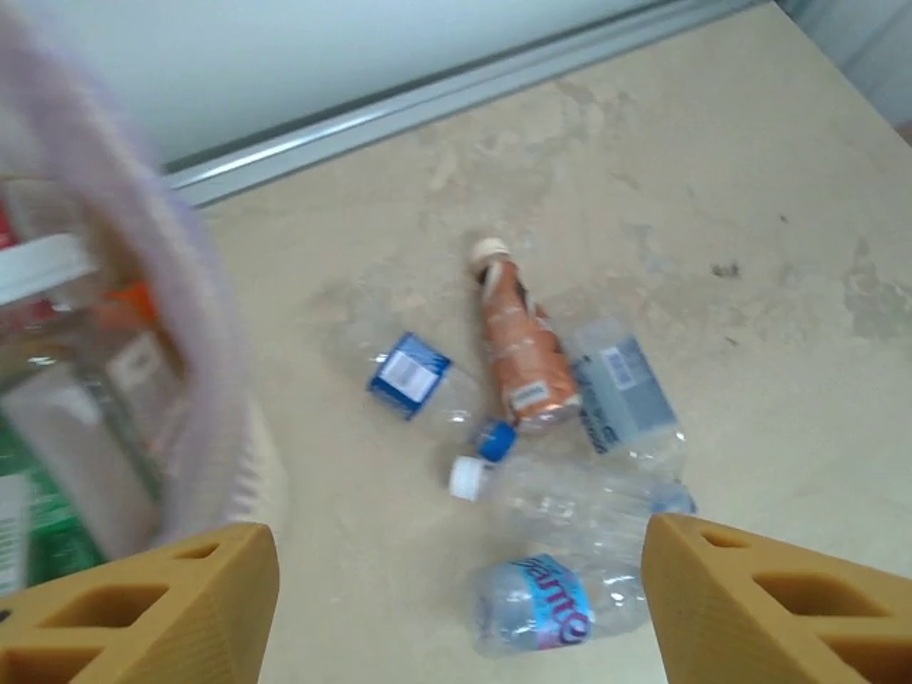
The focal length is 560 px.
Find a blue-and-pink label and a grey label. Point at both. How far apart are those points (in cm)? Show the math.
Blue-and-pink label: pixel (550, 600), depth ~ 33.9 cm
Grey label: pixel (627, 394), depth ~ 41.6 cm
Gap in the image plane ~ 13.9 cm
Depth gap = 41.6 - 33.9 = 7.7 cm
Straight-line distance = sqrt(gap in the image plane**2 + depth gap**2) = sqrt(13.9**2 + 7.7**2) = 15.9 cm
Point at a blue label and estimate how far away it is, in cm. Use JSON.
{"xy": [411, 374], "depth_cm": 39.8}
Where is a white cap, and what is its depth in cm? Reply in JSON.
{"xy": [466, 478], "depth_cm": 40.2}
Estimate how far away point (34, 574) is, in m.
0.213
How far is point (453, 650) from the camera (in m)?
0.388
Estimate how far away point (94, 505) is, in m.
0.222
